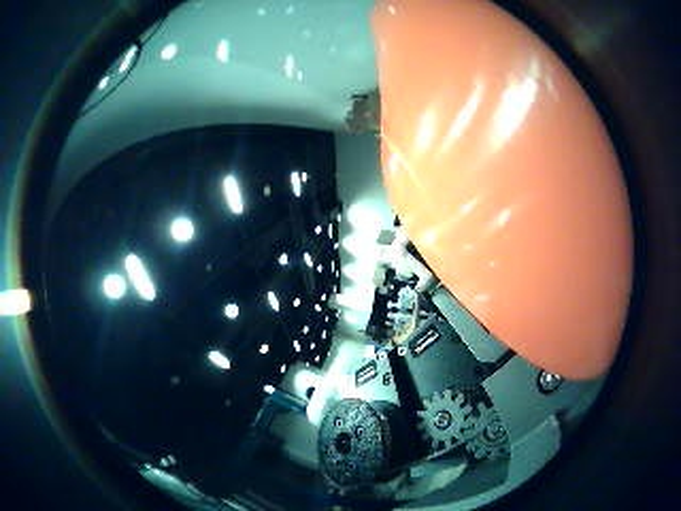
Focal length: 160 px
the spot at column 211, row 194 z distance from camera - 7.7 ft.
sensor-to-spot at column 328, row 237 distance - 21.3 ft.
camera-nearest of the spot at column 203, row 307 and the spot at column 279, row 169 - The spot at column 203, row 307.
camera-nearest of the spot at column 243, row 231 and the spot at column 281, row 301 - The spot at column 243, row 231.
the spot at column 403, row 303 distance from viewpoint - 5.6 ft.
